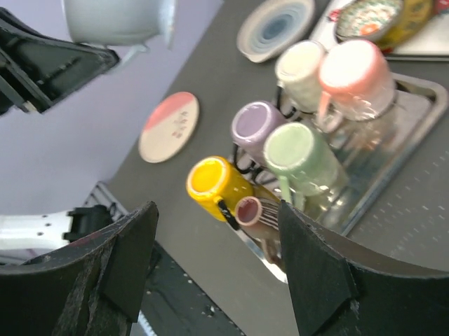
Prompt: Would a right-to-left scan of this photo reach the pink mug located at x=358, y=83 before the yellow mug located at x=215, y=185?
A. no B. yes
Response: B

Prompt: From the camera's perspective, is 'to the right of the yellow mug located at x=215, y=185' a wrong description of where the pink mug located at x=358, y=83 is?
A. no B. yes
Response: A

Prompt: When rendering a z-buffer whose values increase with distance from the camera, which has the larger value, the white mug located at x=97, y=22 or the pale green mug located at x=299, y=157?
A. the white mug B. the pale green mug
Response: B

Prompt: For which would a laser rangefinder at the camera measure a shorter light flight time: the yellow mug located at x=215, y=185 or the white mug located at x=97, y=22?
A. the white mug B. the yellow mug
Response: A

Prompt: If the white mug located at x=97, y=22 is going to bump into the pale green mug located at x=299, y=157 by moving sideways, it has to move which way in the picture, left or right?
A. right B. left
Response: A

